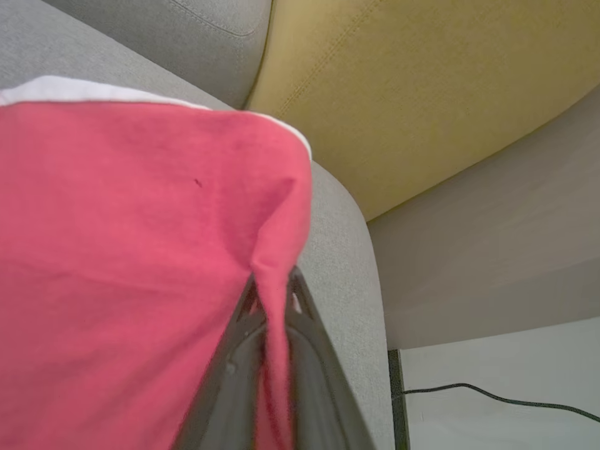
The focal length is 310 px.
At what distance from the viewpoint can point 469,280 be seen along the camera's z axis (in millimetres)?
452

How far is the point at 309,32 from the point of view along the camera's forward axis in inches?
15.68

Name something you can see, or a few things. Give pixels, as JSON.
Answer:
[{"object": "black cord", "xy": [527, 403]}]

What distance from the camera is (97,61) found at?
0.222 metres

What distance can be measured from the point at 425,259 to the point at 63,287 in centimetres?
50.4

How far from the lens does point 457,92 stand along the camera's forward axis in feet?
1.234

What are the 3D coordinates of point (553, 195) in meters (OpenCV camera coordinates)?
(0.314, -0.036, 0.408)

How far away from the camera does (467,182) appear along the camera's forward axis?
0.505m

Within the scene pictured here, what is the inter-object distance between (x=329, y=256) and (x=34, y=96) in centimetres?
23.3

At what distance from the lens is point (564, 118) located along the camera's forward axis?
426 mm

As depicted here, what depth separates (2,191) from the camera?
0.127 m

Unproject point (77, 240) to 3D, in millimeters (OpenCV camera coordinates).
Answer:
(-101, 7, 131)

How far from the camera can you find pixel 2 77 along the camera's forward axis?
0.532 feet

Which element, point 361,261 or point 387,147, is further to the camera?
point 387,147

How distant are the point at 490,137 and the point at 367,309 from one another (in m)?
0.296

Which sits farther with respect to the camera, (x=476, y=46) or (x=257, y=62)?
(x=257, y=62)

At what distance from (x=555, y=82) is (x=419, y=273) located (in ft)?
0.971

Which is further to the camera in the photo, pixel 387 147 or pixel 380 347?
pixel 387 147
